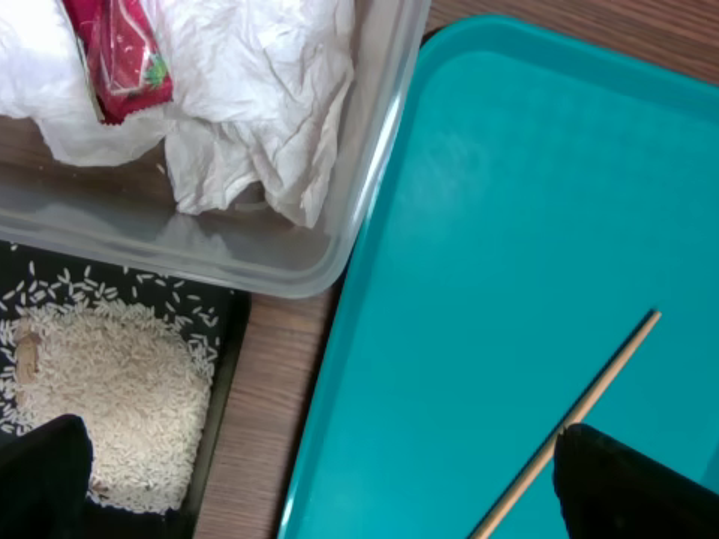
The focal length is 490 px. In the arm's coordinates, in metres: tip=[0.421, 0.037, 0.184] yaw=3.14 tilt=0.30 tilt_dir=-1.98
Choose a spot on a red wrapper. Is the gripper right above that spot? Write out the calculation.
Red wrapper: at (129, 75)
Spot straight below the gripper: (283, 271)
Offset right in the picture ≈ -0.070 m
Offset up in the picture ≈ 0.097 m
Picture right, in the arm's axes = (cos(yaw), sin(yaw)) = (cos(3.14), sin(3.14)) = (-1.000, 0.002)
Picture up, in the arm's axes = (-sin(yaw), cos(yaw)) = (-0.002, -1.000)
Move = offset right × picture right + offset up × picture up = -0.070 × (-1.000, 0.002) + 0.097 × (-0.002, -1.000) = (0.070, -0.097) m
New position = tip + move = (0.421, 0.037) + (0.070, -0.097) = (0.491, -0.060) m
Length of the move = √(0.070² + (-0.097)²) = 0.120 m
Lined up (within 0.02 m)? 0.120 ≥ 0.02, so no
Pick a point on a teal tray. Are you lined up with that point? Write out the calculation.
Teal tray: at (587, 202)
Spot straight below the gripper: (283, 271)
Offset right in the picture ≈ 0.182 m
Offset up in the picture ≈ 0.040 m
Picture right, in the arm's axes = (cos(yaw), sin(yaw)) = (cos(3.14), sin(3.14)) = (-1.000, 0.002)
Picture up, in the arm's axes = (-sin(yaw), cos(yaw)) = (-0.002, -1.000)
Move = offset right × picture right + offset up × picture up = 0.182 × (-1.000, 0.002) + 0.040 × (-0.002, -1.000) = (-0.182, -0.040) m
New position = tip + move = (0.421, 0.037) + (-0.182, -0.040) = (0.239, -0.003) m
Length of the move = √((-0.182)² + (-0.040)²) = 0.186 m
Lined up (within 0.02 m)? 0.186 ≥ 0.02, so no
